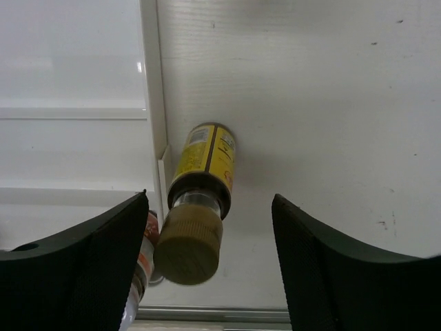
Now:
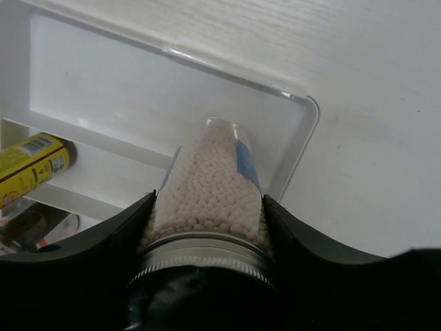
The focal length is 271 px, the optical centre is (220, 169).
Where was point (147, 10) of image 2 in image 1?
out of view
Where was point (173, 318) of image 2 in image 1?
moved
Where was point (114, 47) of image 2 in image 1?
out of view
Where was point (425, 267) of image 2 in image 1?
on the gripper
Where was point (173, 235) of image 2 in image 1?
moved
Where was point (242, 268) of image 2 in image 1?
moved
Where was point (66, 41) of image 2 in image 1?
out of view
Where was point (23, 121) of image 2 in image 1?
out of view
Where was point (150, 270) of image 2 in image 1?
on the gripper
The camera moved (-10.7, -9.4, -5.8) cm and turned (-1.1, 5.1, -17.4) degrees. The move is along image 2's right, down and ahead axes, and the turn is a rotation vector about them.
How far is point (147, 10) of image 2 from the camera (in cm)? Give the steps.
Same point in image 1: out of view, so can't triangulate
Estimated depth: about 22.9 cm
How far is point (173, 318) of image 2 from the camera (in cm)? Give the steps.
Same point in image 1: it moved, so can't triangulate
Estimated depth: about 8.0 cm
